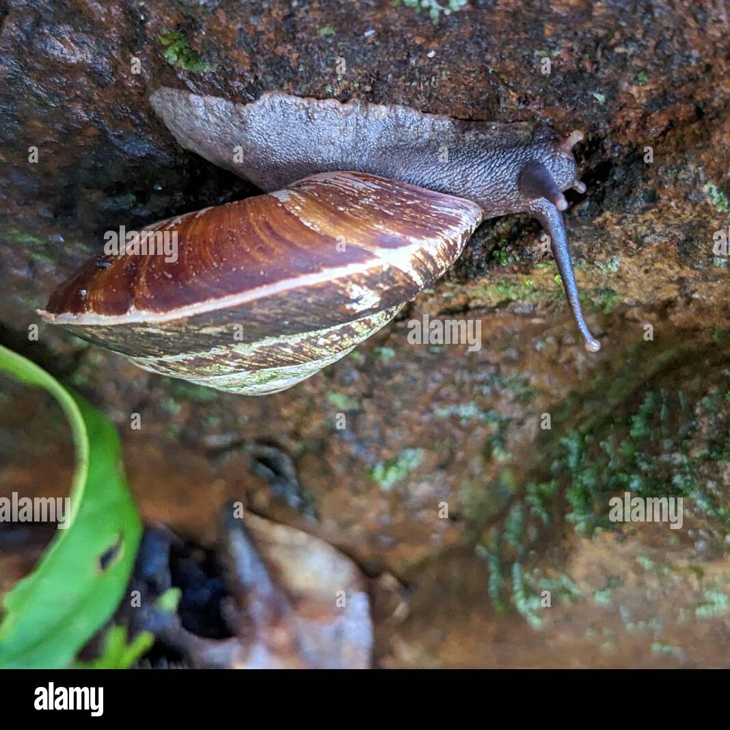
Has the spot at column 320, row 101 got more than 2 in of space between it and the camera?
yes

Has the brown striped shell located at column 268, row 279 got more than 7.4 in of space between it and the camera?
no

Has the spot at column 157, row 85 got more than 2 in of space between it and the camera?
yes

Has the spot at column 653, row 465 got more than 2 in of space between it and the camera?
yes

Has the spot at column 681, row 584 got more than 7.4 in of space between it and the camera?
no

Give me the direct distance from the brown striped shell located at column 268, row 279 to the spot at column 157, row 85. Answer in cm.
3.3

